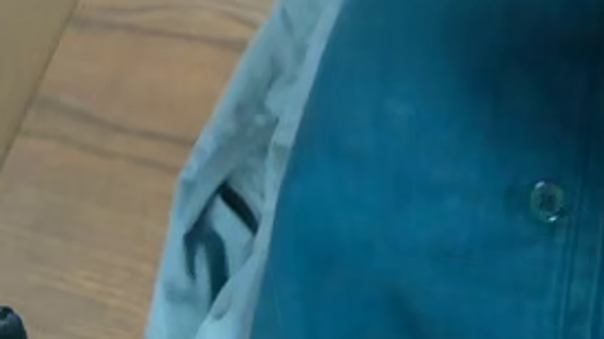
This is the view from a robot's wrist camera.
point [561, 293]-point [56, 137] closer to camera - point [561, 293]
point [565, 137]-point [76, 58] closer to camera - point [565, 137]
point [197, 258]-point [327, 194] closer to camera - point [327, 194]
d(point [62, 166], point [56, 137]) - 21 mm
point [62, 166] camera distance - 444 mm
